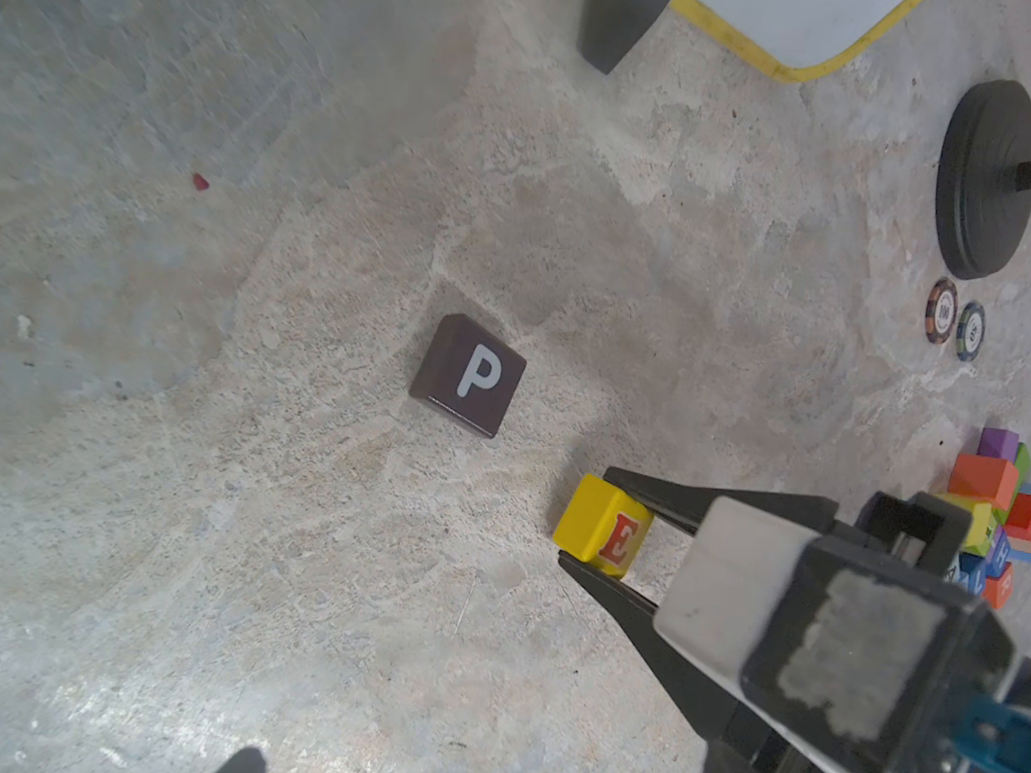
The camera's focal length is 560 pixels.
The block at (470, 371) is at a depth of 18.2 centimeters.
The real width of the block at (470, 371) is roughly 3.2 centimeters.
Measured point to point, the cube at (603, 527) and the block at (470, 371) are 7.3 centimeters apart.
The distance between the camera and the cube at (603, 527) comes out to 20.3 centimeters.
The span of the cube at (603, 527) from edge to edge is 3.1 centimeters.
